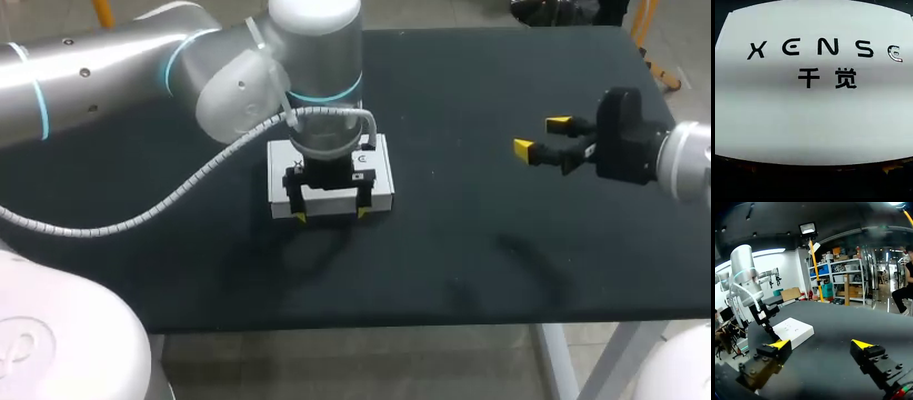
A string stretched from the surface at [804, 77] to the box at [819, 114] would measure 23 mm.
Going straight from the surface at [779, 151] to the surface at [818, 67] covers 54 mm.
The camera sees the box at [819, 114] at a depth of 76 mm.
Going straight from the surface at [819, 41] to the surface at [790, 151] covers 70 mm.
The distance from the surface at [828, 60] to the surface at [845, 81] is 17 mm.
The z-distance from the camera to the surface at [790, 151] is 72 mm.
The surface at [804, 77] has a depth from the camera of 80 mm.
